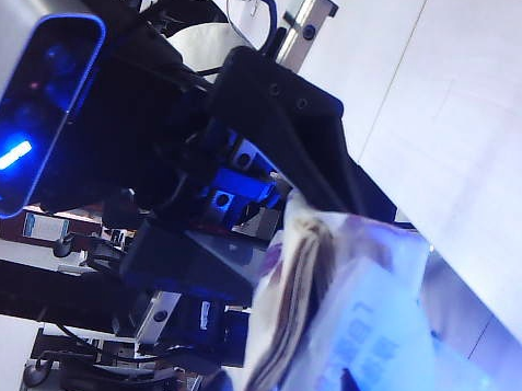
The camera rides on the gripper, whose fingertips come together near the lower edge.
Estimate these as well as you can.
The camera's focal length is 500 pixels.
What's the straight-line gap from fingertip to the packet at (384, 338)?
~0.02 m

